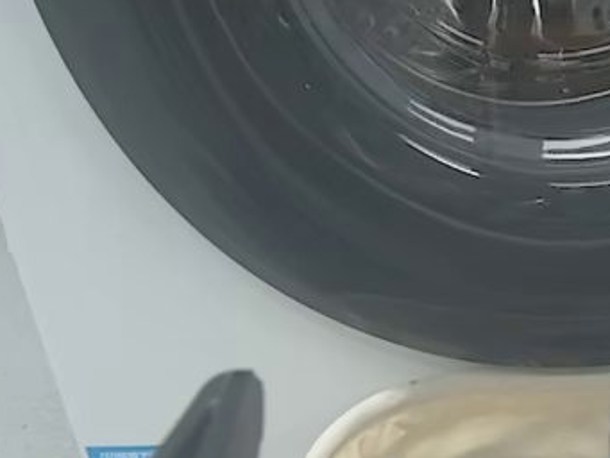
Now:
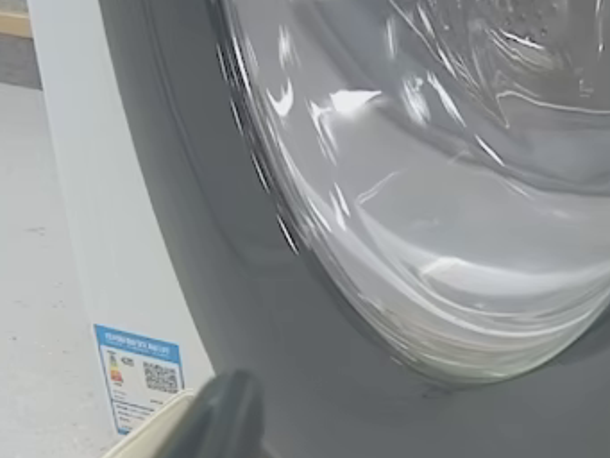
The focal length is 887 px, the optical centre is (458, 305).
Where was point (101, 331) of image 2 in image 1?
[95, 453]
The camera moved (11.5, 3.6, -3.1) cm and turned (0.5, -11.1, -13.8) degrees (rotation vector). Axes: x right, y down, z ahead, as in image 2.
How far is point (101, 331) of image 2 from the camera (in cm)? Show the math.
Same point in image 1: (95, 453)
Lens distortion: small
With the camera's turn undone = (95, 453) rotated by (-0.5, 11.1, 13.8) degrees = (258, 386)
Parallax in x = 258 - 101 = 157 px
Pixels from centre = 258 - 458 = -200 px
Depth = (focal length * move right - pixels from centre * move ahead) / parallax = (887 * 11.5 - (-200) * (-3.1)) / 157 = (10200.5 - 620) / 157 = 9580.5 / 157 = 61.0 cm
